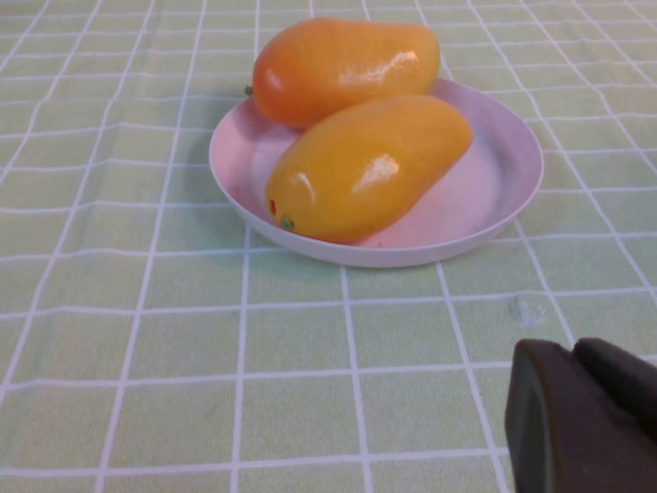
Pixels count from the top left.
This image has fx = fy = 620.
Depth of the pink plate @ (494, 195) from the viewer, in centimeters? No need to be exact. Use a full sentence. The camera sees the pink plate @ (494, 195) at a depth of 35 centimeters.
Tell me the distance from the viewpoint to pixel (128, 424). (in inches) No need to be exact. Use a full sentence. The camera is separated from pixel (128, 424) by 10 inches.
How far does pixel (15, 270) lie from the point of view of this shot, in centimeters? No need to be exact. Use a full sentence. Seen from the camera, pixel (15, 270) lies at a depth of 31 centimeters.
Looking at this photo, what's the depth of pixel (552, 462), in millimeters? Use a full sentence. Seen from the camera, pixel (552, 462) lies at a depth of 71 millimeters.
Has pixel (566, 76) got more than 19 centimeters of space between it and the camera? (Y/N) Y
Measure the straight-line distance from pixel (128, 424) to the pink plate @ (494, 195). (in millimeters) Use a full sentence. The vector from pixel (128, 424) to the pink plate @ (494, 195) has a length of 226 millimeters.
